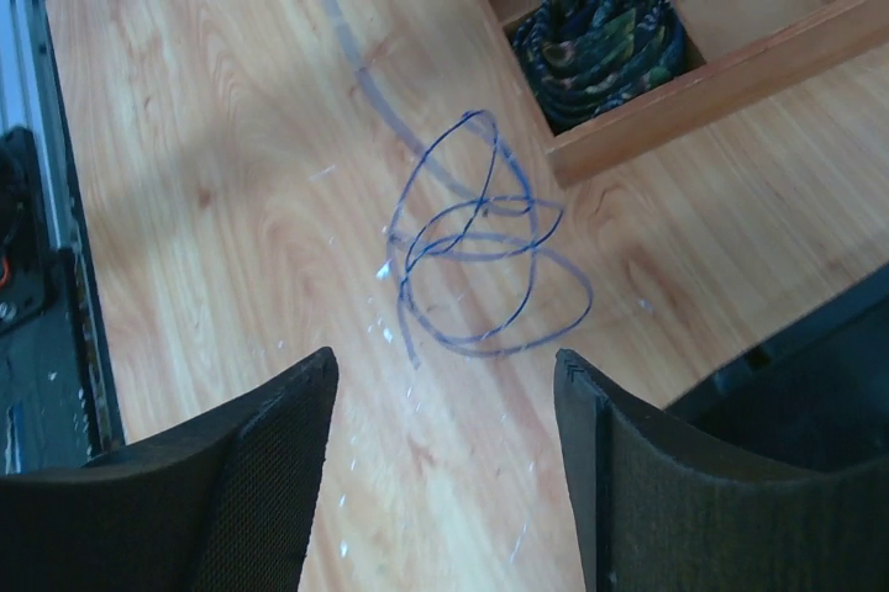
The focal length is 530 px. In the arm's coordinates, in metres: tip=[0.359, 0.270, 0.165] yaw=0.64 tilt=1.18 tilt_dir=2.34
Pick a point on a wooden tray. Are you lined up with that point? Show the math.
Wooden tray: at (766, 43)
Where the gripper would land, going straight down: (541, 407)
Error right in the image ≈ 0.123 m
Error up in the image ≈ 0.162 m
Image right, in the arm's axes = (cos(yaw), sin(yaw)) = (cos(0.64), sin(0.64)) = (0.802, 0.597)
Image up, in the arm's axes = (-sin(yaw), cos(yaw)) = (-0.597, 0.802)
Move = error right * image right + error up * image up = 0.123 * (0.802, 0.597) + 0.162 * (-0.597, 0.802) = (0.002, 0.203) m
Target = tip + move = (0.359, 0.270) + (0.002, 0.203) = (0.361, 0.473) m
Length of the move = sqrt(0.002^2 + 0.203^2) = 0.203 m
Lined up (within 0.02 m)? 0.203 >= 0.02, so no
